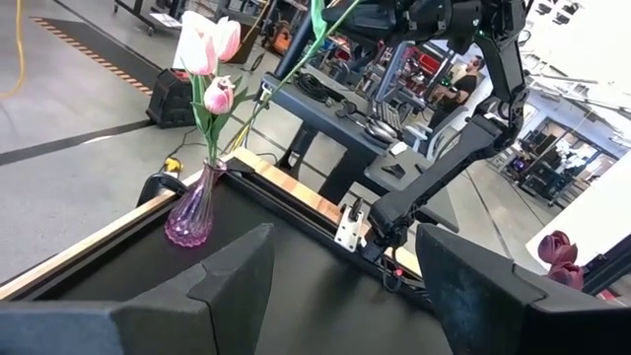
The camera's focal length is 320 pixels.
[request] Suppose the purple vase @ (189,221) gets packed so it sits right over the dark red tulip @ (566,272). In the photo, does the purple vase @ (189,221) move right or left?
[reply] Right.
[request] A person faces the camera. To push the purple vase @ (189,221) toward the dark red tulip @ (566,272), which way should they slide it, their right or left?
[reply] Left.
